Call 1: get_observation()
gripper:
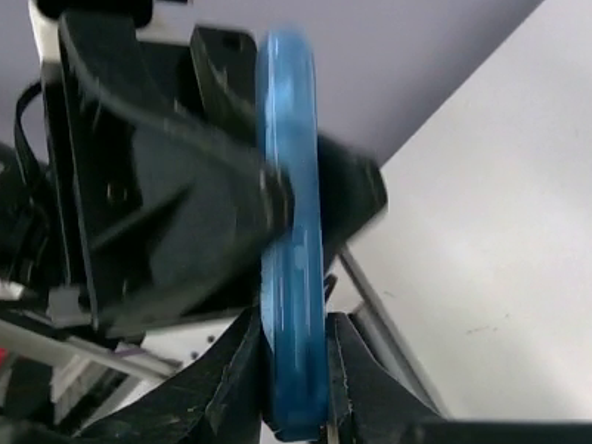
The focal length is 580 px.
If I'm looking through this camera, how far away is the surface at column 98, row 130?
roughly 7.1 in
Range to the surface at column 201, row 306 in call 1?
roughly 6.7 in
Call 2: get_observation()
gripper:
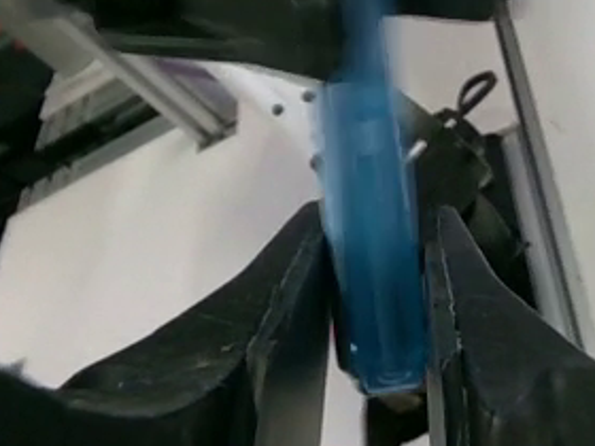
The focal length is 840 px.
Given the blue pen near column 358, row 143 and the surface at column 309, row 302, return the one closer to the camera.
the surface at column 309, row 302
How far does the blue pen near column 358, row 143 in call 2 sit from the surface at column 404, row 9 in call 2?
roughly 0.8 in
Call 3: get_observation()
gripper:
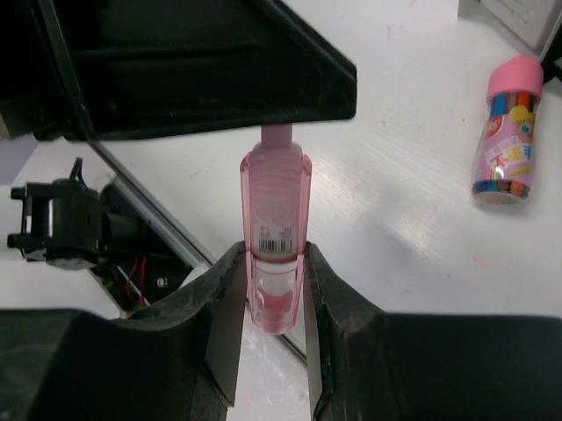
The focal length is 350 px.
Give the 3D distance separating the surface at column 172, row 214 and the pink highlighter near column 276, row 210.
roughly 14.0 in
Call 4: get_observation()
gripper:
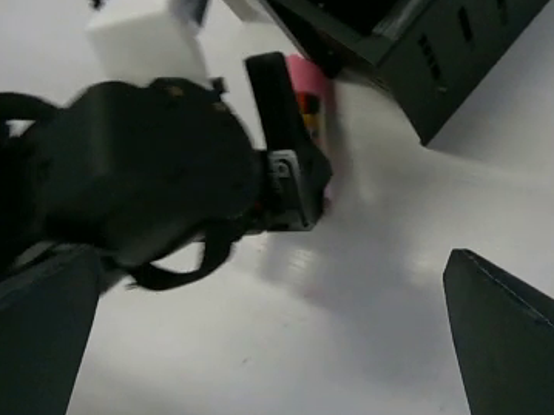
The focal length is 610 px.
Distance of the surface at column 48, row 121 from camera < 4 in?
no
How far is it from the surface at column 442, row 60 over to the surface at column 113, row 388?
roughly 14.0 in
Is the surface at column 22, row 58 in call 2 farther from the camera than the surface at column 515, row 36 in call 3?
yes
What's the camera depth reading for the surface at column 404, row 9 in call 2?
roughly 4.6 in
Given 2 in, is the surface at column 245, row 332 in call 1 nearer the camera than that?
no
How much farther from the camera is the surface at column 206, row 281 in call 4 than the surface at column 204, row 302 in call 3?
15.8 in
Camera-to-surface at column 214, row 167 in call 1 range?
roughly 4.9 in
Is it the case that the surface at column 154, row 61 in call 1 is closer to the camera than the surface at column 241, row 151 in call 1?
no
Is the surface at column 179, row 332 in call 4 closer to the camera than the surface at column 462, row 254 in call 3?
no
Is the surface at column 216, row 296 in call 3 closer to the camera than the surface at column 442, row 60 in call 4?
yes
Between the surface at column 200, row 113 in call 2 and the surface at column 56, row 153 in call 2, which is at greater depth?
the surface at column 56, row 153 in call 2
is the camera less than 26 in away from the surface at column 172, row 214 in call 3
yes
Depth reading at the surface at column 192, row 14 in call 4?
roughly 11.6 in
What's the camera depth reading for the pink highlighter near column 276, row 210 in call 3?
roughly 5.1 in
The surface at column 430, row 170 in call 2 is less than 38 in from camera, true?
yes
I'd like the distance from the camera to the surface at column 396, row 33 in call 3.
roughly 15.3 in
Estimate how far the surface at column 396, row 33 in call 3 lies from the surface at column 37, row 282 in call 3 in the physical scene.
roughly 24.0 in
